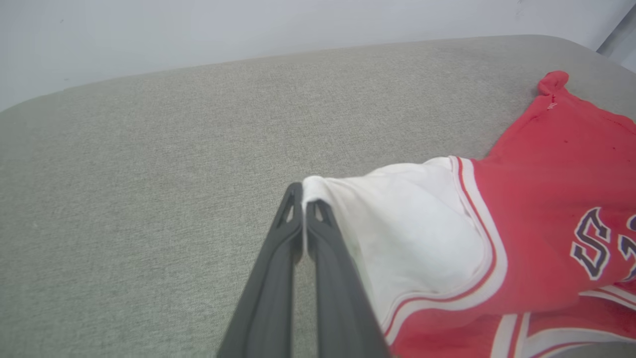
point (290, 125) distance from viewpoint = 26.7 centimetres
point (530, 22) depth = 66.1 centimetres
point (446, 122) depth = 27.2 centimetres
point (180, 150) distance from lens = 24.3 centimetres
estimated 3D distance, point (446, 122) to point (290, 125) = 17.5 centimetres
measured depth of point (467, 32) = 63.6 centimetres
